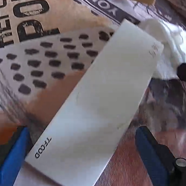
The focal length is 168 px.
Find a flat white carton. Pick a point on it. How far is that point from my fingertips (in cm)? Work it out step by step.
Where the fingertips would meet: pixel (82, 128), depth ≈ 13.1 cm
Flat white carton: pixel (98, 106), depth ≈ 11.2 cm
Forward = object depth − fingertip depth = 11.2 − 13.1 = -1.9 cm
Right of the fingertips ≈ 1.1 cm
Down from the fingertips ≈ -2.1 cm
Straight-line distance = √(forward² + right² + down²) = √((-1.9)² + 1.1² + (-2.1)²) = 3.0 cm
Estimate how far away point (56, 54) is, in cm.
14.2
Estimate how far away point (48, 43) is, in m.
0.145
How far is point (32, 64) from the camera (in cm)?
13.4
